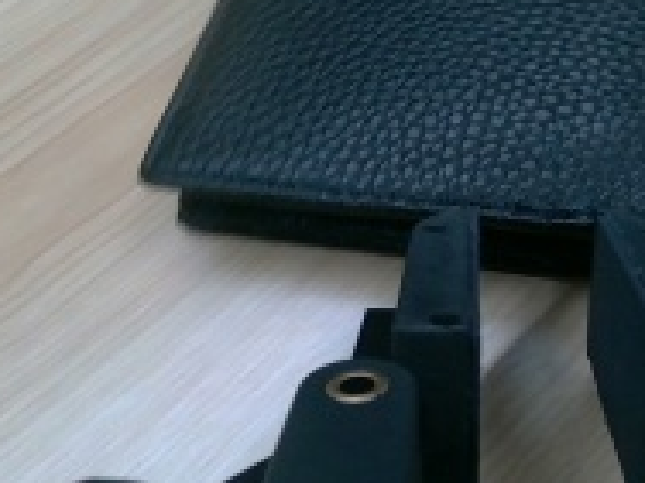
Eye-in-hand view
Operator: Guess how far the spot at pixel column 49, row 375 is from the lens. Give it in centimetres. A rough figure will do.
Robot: around 13 centimetres
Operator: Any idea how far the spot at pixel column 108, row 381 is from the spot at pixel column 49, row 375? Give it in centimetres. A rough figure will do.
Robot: around 1 centimetre
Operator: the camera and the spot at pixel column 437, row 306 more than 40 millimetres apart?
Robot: yes
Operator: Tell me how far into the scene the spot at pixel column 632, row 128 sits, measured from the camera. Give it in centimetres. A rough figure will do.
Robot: around 10 centimetres
